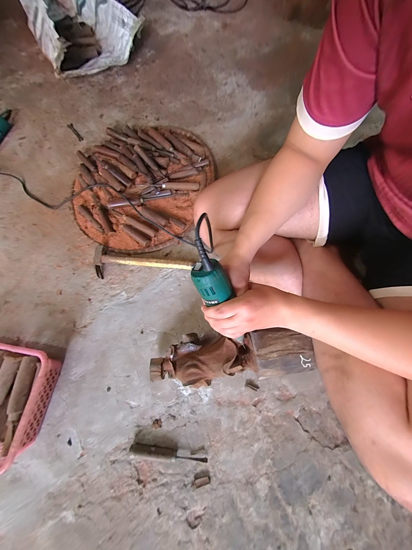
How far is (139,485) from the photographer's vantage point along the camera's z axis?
0.430 meters

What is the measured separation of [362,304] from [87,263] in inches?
27.54

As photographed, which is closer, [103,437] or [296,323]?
[296,323]

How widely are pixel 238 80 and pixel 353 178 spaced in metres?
0.714

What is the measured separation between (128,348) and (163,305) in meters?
0.139

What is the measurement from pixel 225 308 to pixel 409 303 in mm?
291

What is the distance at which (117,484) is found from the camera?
43.1 centimetres

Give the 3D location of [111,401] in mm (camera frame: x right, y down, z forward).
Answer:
(-229, 307, 480)

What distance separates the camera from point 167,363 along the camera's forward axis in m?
0.450

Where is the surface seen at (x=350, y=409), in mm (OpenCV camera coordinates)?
(205, 190, 280)

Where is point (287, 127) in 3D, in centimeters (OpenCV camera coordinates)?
(28.8, -52.2, 70.0)

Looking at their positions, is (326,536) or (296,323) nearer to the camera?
(296,323)

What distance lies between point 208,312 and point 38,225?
70.1cm

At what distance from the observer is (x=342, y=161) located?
1.376 ft

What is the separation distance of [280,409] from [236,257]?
370 millimetres

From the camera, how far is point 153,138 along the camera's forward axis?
693 mm

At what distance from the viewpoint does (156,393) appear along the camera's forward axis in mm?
482

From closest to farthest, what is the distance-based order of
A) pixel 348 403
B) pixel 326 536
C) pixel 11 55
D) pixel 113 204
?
pixel 348 403 → pixel 326 536 → pixel 113 204 → pixel 11 55

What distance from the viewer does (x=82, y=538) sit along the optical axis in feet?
1.329

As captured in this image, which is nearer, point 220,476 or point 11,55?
point 220,476

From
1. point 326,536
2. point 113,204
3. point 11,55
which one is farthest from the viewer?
point 11,55

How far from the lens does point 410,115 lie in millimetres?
215

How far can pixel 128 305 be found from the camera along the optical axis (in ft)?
1.841
